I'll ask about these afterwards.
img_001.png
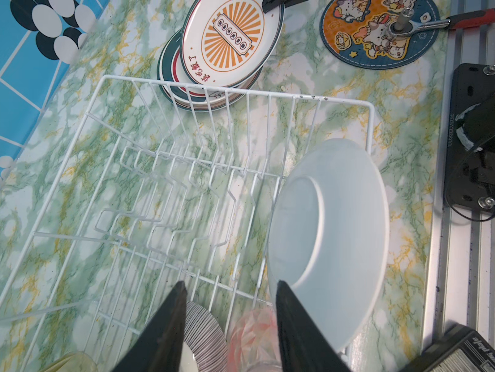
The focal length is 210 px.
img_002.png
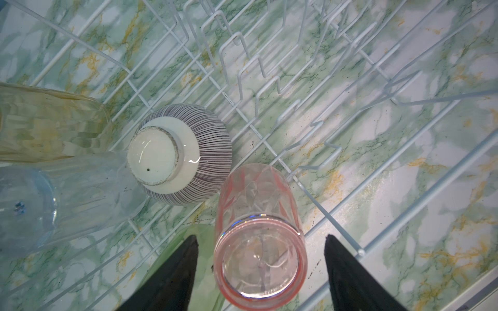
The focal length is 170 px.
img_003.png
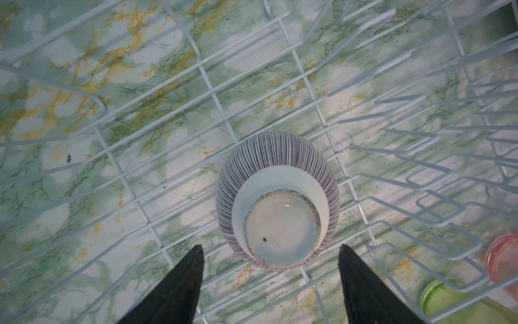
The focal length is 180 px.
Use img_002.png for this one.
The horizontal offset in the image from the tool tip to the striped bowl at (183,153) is 6.7 cm left.
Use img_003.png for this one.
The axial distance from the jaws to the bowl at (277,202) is 2.6 cm.
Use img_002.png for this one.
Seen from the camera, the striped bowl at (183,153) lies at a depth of 15.7 cm.
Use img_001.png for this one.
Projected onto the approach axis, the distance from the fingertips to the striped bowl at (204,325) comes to 7.6 cm.
